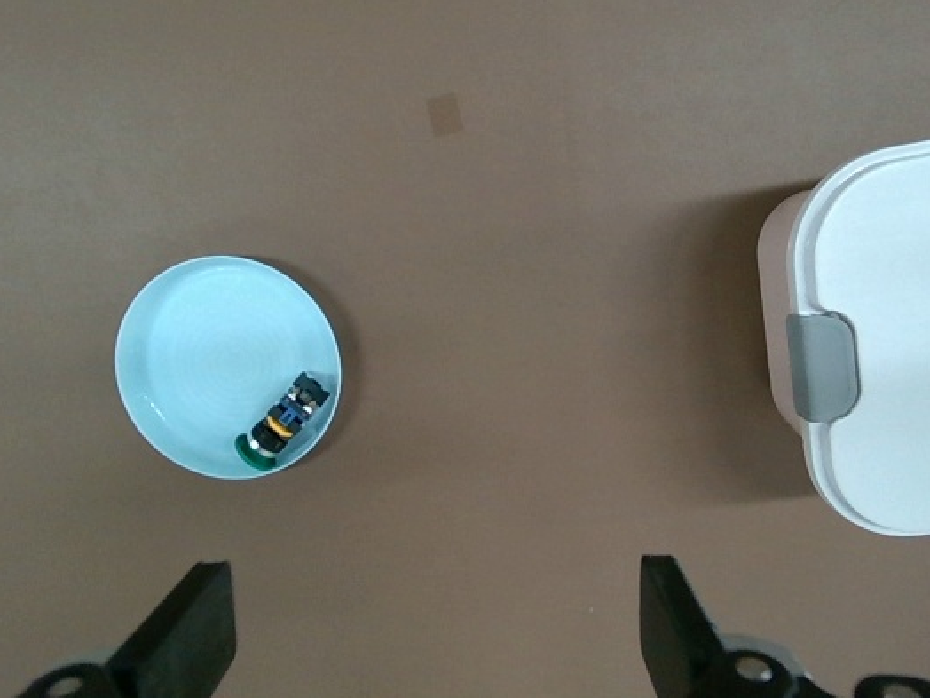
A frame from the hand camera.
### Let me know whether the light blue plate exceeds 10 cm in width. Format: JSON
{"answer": true}

